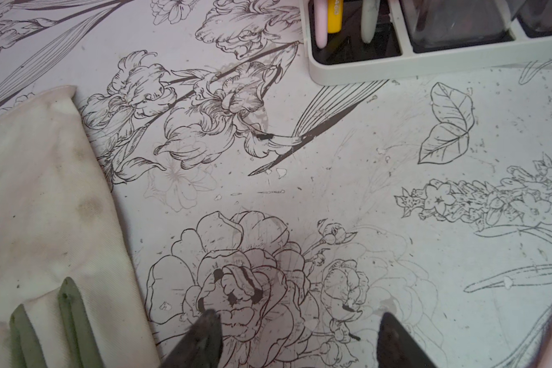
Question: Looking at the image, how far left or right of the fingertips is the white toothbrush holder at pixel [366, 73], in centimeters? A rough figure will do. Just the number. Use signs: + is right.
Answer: 5

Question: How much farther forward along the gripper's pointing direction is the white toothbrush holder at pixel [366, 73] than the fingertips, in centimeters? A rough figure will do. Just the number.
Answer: 15

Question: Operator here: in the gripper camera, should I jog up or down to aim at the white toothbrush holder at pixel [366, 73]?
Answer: up

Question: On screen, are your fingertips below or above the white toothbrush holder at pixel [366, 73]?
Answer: below

